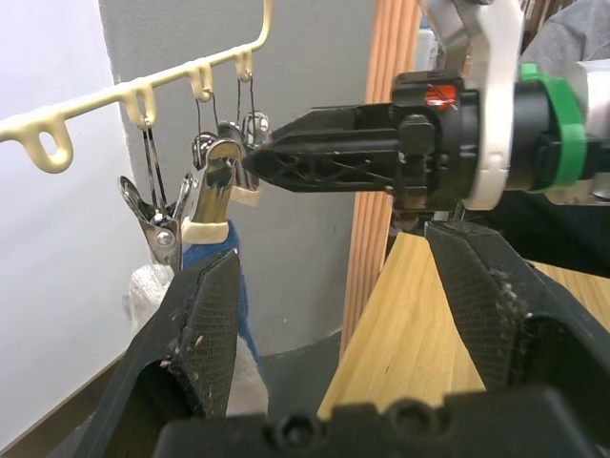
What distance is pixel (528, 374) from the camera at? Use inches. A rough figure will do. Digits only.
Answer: 3
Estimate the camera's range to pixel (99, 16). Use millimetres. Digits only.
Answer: 707
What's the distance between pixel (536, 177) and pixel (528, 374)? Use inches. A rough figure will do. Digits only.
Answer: 5
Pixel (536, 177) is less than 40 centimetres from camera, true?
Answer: yes
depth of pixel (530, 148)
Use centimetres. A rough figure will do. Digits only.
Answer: 15
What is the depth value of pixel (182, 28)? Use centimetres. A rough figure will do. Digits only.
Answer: 67
